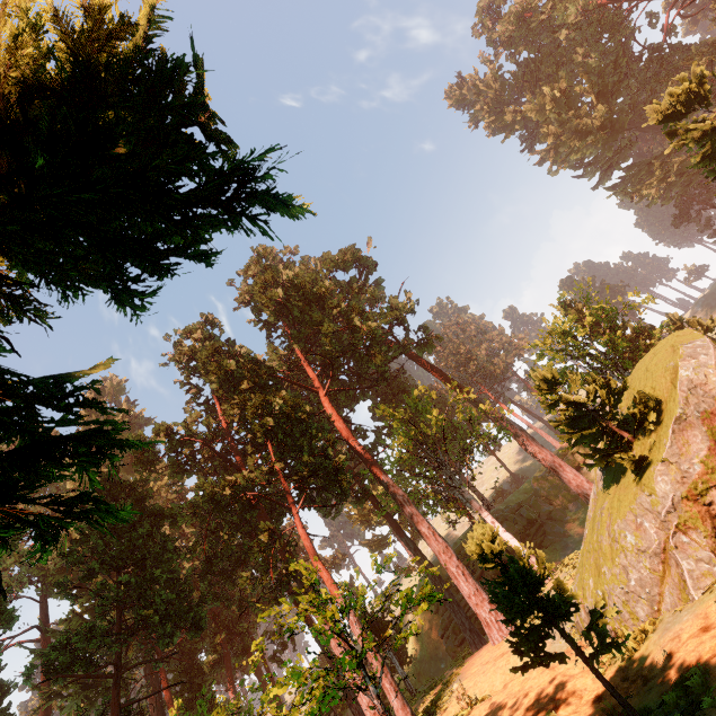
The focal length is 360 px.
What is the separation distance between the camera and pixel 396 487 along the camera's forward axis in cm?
2403

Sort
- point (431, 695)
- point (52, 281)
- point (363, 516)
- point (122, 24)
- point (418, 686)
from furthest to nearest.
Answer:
point (363, 516) → point (418, 686) → point (431, 695) → point (52, 281) → point (122, 24)

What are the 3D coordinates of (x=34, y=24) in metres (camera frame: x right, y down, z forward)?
(-2.10, -2.17, 2.34)

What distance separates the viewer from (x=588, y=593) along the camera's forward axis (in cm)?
1075

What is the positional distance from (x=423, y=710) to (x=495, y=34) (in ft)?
280

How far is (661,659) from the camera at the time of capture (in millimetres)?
7082

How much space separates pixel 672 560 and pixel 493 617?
13.4 meters

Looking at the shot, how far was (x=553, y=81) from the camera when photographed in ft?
204

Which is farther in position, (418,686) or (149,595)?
(418,686)

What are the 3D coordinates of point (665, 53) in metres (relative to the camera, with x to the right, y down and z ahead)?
(39.28, -38.90, 46.00)

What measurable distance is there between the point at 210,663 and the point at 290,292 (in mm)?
34839

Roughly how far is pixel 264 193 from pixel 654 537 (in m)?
11.7

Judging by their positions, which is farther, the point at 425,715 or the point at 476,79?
the point at 476,79

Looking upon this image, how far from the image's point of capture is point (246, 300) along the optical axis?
37995 millimetres

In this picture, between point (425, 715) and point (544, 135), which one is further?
point (544, 135)

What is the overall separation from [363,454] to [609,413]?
1747 centimetres

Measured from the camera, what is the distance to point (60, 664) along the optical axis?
1952 cm

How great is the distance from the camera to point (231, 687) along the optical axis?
107 feet

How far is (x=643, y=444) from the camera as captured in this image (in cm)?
1057

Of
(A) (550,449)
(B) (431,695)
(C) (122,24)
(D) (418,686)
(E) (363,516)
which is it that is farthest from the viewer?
(A) (550,449)

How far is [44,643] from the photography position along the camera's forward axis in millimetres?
43616

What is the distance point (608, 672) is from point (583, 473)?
1547 inches

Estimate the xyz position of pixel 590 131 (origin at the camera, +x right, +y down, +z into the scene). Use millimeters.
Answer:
(35170, -34386, 54635)
